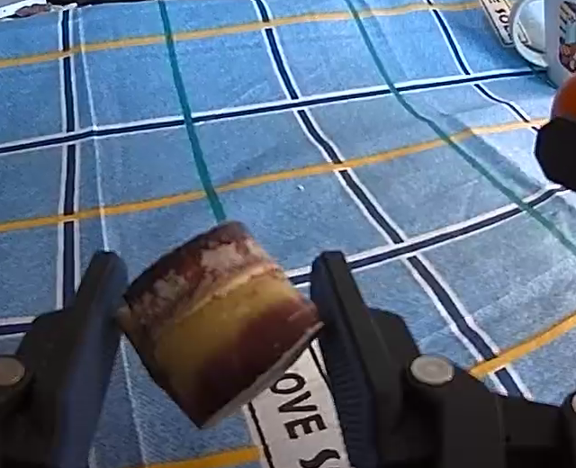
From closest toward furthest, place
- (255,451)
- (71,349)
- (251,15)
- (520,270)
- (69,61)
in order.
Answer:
(71,349)
(255,451)
(520,270)
(69,61)
(251,15)

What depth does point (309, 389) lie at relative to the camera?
0.653ft

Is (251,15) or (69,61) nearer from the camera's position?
(69,61)

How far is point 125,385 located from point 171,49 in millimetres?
267

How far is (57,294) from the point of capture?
8.96 inches

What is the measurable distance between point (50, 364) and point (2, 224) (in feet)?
0.72

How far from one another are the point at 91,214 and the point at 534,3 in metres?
0.43

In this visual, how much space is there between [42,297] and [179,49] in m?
0.23

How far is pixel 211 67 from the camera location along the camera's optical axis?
1.242 feet

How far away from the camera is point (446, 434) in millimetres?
73

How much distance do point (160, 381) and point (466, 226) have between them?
21.0 centimetres

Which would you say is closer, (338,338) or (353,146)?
(338,338)

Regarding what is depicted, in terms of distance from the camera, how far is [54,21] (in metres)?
0.37

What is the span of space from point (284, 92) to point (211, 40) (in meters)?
0.07

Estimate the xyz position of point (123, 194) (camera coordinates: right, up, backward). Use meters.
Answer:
(-0.090, 0.020, -0.292)

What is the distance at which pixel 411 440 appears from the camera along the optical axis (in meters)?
0.08

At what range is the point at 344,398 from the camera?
9.8cm

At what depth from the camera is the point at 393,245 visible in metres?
0.26

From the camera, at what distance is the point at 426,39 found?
42.5 cm

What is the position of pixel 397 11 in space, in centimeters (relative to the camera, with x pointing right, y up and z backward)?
(9.6, 18.3, -43.1)

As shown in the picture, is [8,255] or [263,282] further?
[8,255]

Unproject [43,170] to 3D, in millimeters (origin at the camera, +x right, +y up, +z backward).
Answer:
(-147, 35, -307)

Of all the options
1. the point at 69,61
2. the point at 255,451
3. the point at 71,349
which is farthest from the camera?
the point at 69,61
